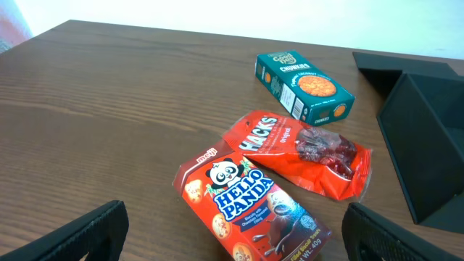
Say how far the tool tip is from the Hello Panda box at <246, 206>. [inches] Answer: 4.5
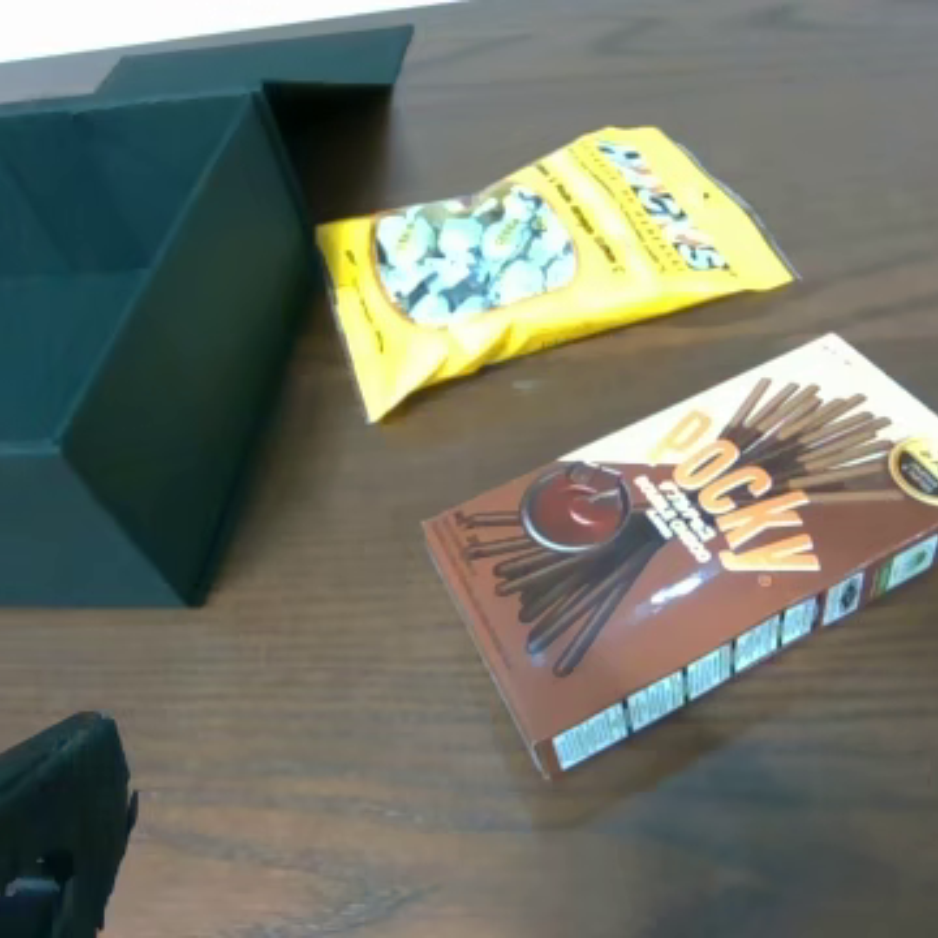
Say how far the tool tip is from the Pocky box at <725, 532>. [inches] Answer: 5.7
